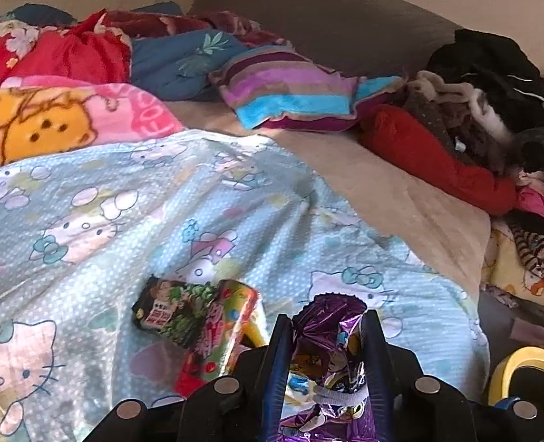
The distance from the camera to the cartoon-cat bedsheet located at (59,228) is 29.1 cm.
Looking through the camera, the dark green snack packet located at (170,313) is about 23.1 cm away.
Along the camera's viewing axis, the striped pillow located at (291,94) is 69.7 cm out.
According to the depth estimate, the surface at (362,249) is 40.4 cm from the camera.
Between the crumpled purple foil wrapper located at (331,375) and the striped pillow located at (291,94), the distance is 68.6 cm.
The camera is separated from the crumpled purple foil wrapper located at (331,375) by 10.1 cm.
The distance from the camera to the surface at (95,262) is 26.0 cm.
